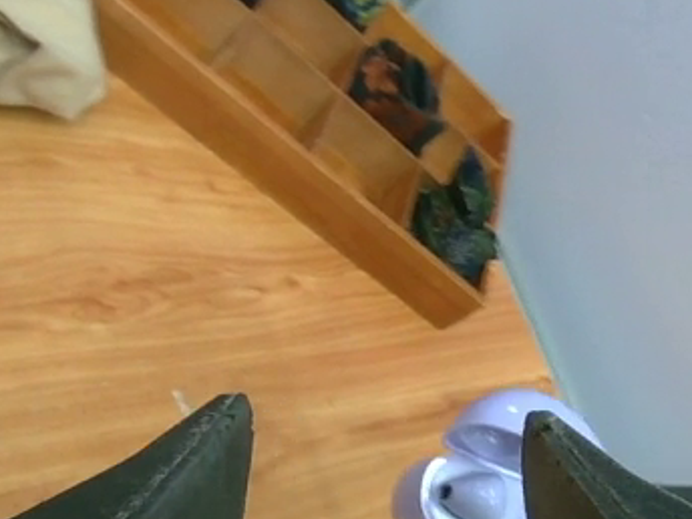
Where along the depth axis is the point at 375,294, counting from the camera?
596 mm

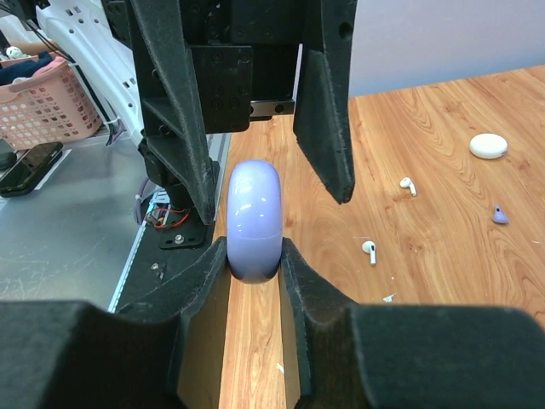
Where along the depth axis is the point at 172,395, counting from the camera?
60 mm

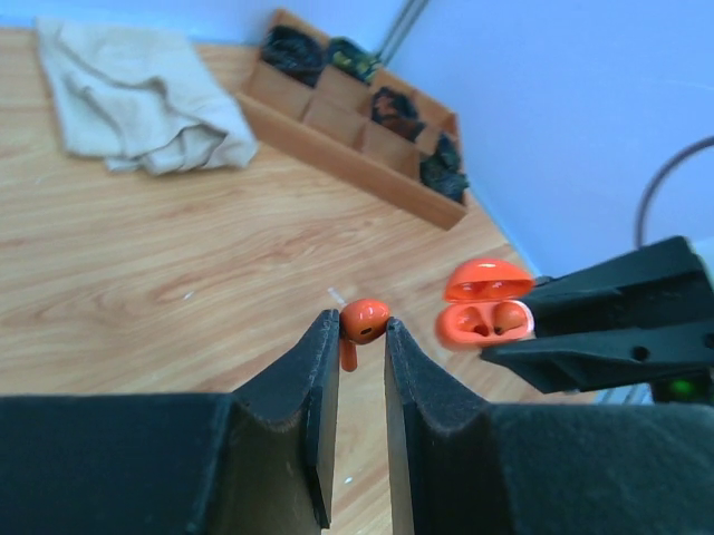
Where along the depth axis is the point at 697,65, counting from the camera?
582 mm

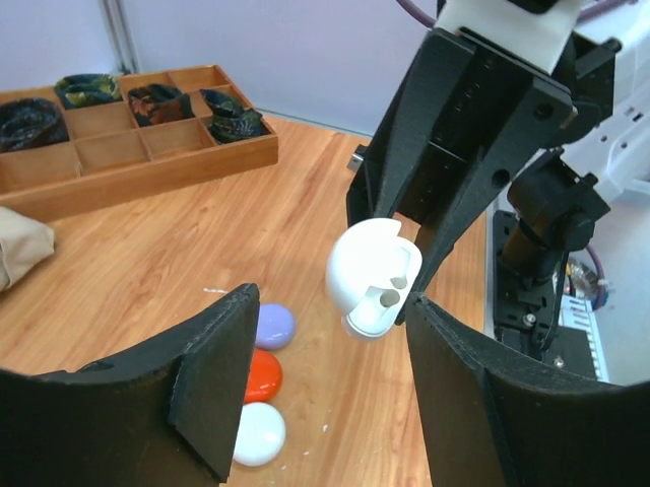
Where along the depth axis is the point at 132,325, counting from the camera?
397 mm

